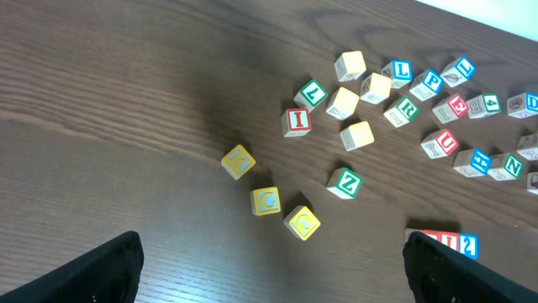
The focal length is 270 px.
I'd like to know the width of the yellow block @ x=264, y=197. Use inches. Answer in a sentence.
=> A gripper closing on the yellow block @ x=264, y=197 needs an opening of about 1.3 inches.
Measure the width of the yellow cube @ x=238, y=162 from the image. Use inches. Answer in a sentence.
=> A grasp on the yellow cube @ x=238, y=162 requires a jaw opening of about 1.3 inches.
